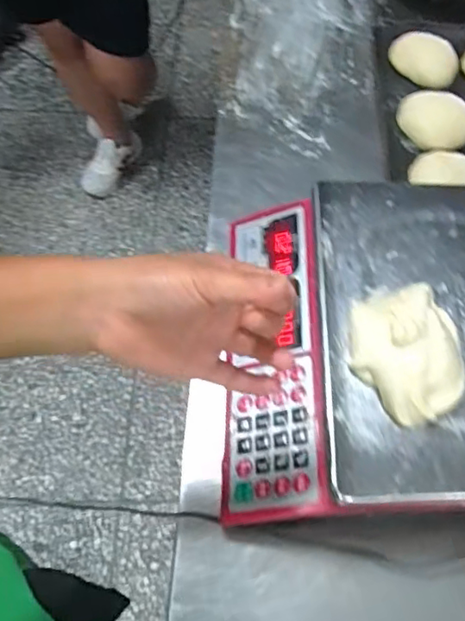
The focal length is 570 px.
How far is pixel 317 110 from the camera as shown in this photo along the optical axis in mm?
744

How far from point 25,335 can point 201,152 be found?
150.3cm

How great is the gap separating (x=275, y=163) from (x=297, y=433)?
0.36 meters

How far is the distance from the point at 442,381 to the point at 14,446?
1.13 metres

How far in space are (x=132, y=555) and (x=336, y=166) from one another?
0.92 metres

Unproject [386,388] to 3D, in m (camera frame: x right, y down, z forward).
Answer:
(0.118, 0.058, 0.429)

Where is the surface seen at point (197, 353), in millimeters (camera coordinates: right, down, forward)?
(-18, 24, 343)

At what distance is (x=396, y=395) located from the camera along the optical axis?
0.43 m

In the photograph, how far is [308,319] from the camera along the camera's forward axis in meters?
0.51

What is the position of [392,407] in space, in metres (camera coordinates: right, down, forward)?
(0.122, 0.072, 0.428)

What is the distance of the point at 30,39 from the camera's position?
5.530 ft

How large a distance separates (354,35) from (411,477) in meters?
0.67

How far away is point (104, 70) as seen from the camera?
1.27 metres

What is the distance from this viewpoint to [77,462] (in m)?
1.32

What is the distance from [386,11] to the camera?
0.83 m

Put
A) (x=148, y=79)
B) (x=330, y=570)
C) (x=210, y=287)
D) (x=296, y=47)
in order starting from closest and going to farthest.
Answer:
(x=210, y=287), (x=330, y=570), (x=296, y=47), (x=148, y=79)

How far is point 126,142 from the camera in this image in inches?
64.37

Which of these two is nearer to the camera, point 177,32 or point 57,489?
point 57,489

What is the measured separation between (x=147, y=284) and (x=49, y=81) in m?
1.73

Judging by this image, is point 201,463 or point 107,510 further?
point 107,510

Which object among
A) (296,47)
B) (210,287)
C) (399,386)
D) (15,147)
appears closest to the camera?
(210,287)

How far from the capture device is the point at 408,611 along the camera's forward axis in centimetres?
46.9
